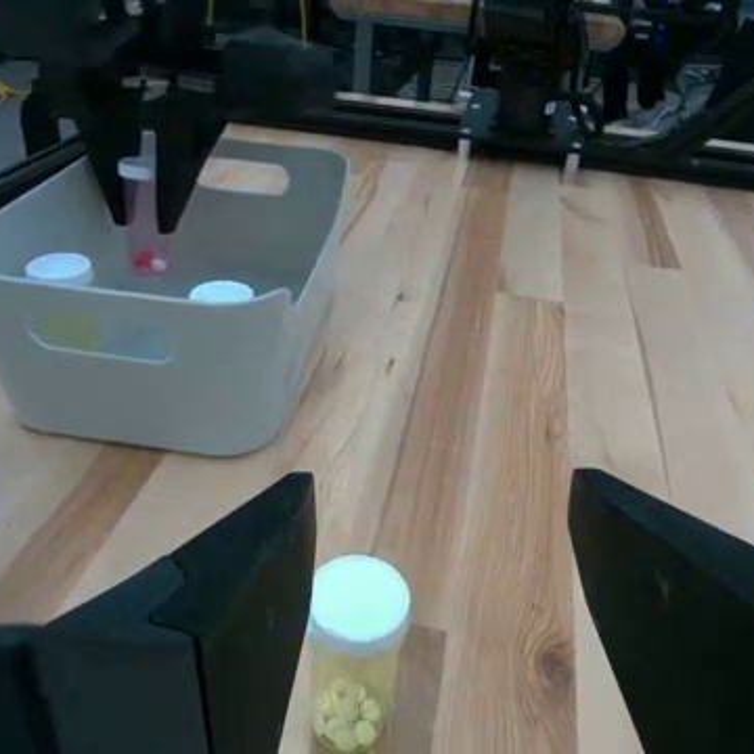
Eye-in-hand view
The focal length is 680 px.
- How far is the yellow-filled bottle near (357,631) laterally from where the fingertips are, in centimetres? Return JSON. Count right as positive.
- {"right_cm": -1.8}
